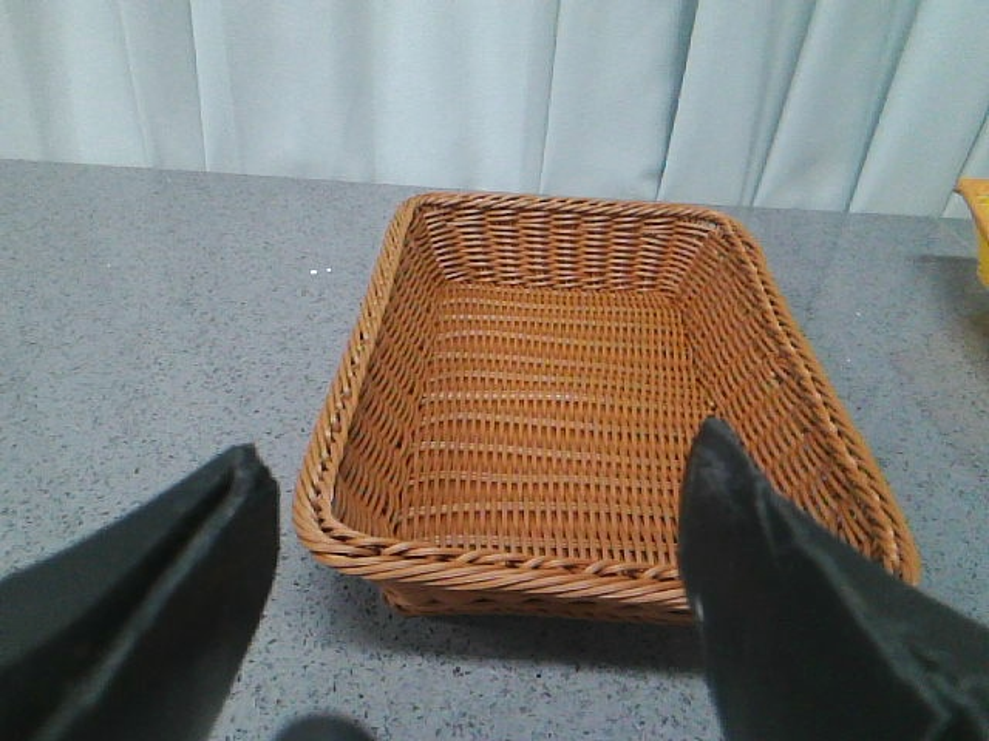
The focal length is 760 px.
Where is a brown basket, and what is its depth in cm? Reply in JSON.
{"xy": [544, 351], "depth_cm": 48.6}
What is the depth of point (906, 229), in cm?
71.3
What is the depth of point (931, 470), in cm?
43.1
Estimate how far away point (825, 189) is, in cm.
73.9
